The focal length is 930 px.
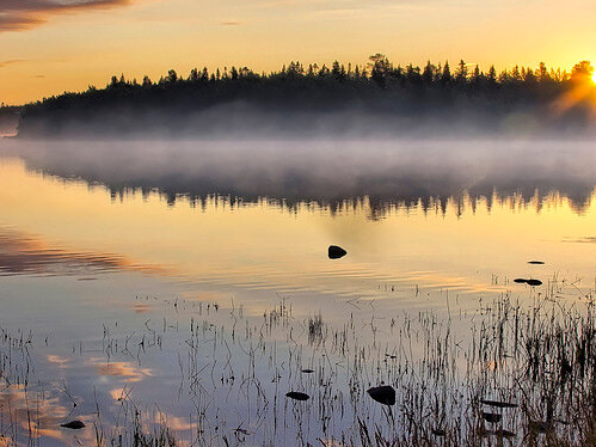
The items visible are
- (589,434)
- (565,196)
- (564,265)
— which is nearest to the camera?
(589,434)

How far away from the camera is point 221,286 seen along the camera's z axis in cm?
2658

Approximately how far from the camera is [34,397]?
14.6 meters

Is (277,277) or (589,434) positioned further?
(277,277)

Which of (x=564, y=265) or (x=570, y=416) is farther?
(x=564, y=265)

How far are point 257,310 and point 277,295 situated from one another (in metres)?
2.20

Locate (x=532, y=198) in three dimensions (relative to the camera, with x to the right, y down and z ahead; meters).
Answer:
(15.24, -1.60, 63.51)

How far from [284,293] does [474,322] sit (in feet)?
18.8

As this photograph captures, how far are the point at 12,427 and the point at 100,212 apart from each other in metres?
40.5

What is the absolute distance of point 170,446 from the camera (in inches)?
473

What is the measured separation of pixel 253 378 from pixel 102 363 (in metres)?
3.06

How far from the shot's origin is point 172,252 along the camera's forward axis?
34492 millimetres

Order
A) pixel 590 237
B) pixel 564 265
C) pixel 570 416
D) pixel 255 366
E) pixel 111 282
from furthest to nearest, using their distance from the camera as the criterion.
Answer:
pixel 590 237 > pixel 564 265 > pixel 111 282 > pixel 255 366 > pixel 570 416

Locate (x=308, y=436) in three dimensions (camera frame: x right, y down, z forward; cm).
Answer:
(13, 298, 1307)

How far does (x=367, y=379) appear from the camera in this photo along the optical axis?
16.1m

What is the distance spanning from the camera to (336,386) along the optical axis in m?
15.6

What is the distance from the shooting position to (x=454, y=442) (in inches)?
480

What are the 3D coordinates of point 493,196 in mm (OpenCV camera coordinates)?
(13085, -1809, 64956)

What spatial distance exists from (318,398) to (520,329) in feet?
22.9

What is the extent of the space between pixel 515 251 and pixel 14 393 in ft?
81.9

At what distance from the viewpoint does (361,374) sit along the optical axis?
16.5 meters

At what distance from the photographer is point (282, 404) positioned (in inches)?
569
